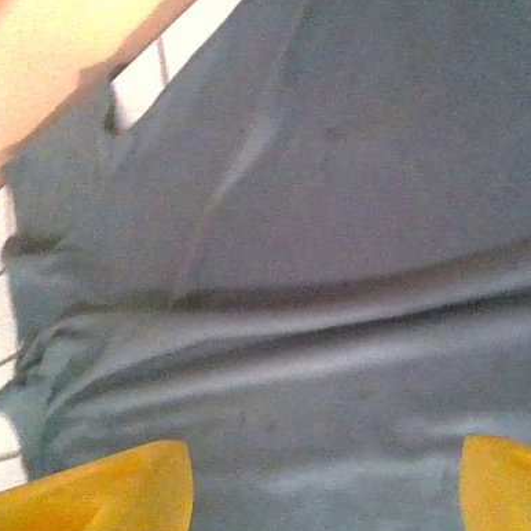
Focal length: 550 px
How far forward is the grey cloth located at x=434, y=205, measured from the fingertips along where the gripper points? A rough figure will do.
20 cm
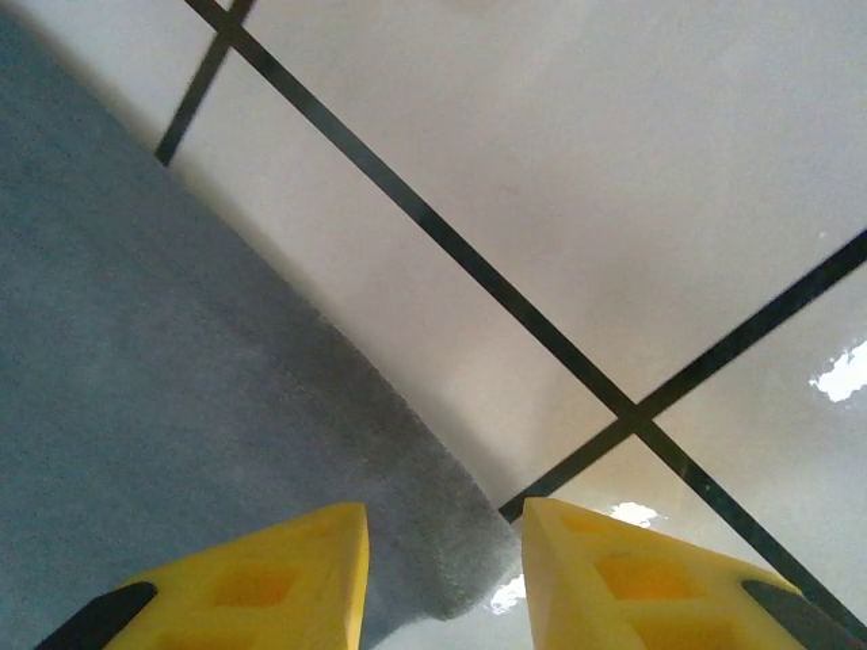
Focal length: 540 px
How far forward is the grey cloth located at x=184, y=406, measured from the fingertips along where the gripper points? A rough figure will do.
3 cm
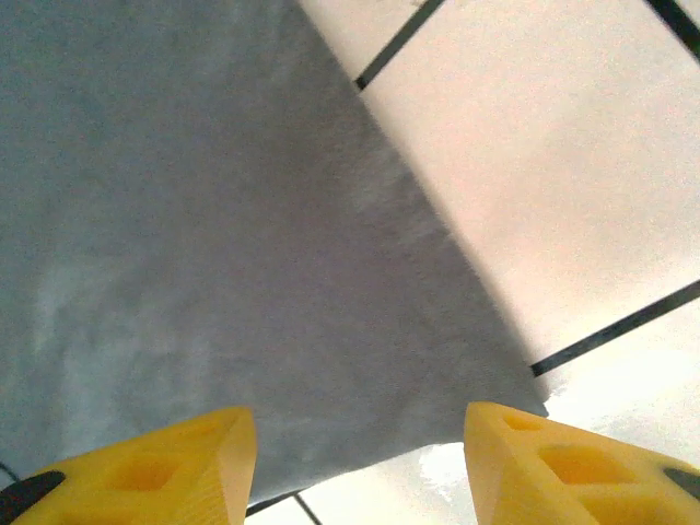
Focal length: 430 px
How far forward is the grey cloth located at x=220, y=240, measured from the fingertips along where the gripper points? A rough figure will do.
9 cm
